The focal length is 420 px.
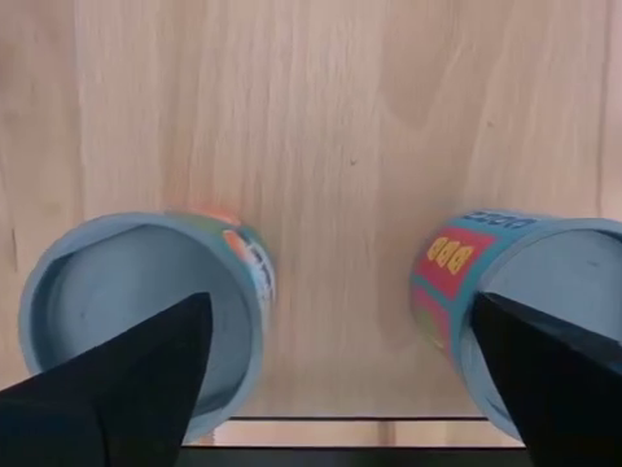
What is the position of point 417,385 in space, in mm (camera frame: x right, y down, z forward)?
(84, 119, 327)

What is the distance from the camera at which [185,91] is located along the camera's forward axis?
0.300 metres

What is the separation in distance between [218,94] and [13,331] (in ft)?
0.778

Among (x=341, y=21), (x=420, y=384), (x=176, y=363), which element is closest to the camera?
(x=176, y=363)

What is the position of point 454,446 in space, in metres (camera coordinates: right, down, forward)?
(0.115, 0.170, 0.333)

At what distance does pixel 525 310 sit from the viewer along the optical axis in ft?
0.327

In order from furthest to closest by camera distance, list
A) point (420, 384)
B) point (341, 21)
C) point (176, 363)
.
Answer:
point (420, 384) → point (341, 21) → point (176, 363)

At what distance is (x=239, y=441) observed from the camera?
0.329 m

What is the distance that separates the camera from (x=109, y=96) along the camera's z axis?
0.982 ft

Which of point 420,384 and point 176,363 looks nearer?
point 176,363

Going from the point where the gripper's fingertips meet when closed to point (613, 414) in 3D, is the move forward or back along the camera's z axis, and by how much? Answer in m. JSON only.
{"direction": "back", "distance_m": 0.043}

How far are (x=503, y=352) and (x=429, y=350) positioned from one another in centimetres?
23.5

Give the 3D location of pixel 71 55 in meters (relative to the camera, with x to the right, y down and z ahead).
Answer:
(-0.169, -0.126, 0.296)

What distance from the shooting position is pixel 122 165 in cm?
30.5

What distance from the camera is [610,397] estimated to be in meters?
0.066

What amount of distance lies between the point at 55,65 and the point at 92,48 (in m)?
0.030

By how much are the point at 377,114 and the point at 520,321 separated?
235 mm

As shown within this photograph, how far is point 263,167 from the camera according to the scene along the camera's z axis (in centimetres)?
30.6

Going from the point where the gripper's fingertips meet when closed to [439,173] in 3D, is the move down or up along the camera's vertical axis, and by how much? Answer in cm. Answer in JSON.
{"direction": "up", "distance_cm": 6.3}

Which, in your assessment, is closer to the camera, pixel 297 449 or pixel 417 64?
pixel 417 64

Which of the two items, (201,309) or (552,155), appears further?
(552,155)

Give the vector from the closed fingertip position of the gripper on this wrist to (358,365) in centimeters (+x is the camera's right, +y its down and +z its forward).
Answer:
(2.6, 8.2, 21.5)

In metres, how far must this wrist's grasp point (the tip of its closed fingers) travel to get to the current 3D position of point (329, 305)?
0.212

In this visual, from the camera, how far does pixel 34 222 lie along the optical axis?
1.012ft

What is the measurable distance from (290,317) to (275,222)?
0.073 metres

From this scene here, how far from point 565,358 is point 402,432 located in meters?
0.290

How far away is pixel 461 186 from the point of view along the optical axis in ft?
1.018
